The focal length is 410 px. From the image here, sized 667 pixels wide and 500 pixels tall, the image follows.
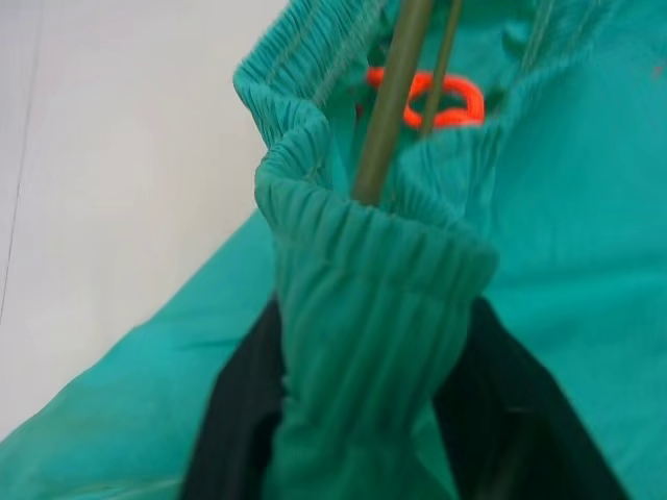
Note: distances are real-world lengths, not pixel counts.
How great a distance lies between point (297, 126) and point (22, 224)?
0.24 metres

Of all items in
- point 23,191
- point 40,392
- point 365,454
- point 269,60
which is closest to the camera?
point 365,454

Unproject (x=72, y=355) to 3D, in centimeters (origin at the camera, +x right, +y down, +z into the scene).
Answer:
(-12.3, 4.8, 19.2)

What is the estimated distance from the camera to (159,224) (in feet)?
0.70

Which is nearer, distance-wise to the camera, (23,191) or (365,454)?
(365,454)

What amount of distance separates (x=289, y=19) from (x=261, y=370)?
0.10 m

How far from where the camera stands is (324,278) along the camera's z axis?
0.06 m

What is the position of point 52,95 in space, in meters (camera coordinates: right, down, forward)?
(-0.211, -0.118, 0.305)

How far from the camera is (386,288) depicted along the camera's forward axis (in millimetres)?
57

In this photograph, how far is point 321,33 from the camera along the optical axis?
114mm

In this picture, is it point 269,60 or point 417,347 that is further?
point 269,60

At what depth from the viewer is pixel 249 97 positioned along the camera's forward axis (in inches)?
4.02

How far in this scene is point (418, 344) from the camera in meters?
0.06

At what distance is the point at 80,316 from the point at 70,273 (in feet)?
0.10

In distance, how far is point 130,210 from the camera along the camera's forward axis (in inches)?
8.81

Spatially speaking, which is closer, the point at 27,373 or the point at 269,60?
the point at 269,60

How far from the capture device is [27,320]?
20.9 cm

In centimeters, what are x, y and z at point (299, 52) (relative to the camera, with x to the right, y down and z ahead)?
(-0.9, -5.5, 11.2)

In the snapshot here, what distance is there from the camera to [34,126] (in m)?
0.29

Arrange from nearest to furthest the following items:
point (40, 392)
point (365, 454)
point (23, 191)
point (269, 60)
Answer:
point (365, 454)
point (269, 60)
point (40, 392)
point (23, 191)

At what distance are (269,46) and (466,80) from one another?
2.46 inches

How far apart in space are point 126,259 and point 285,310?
0.574 feet
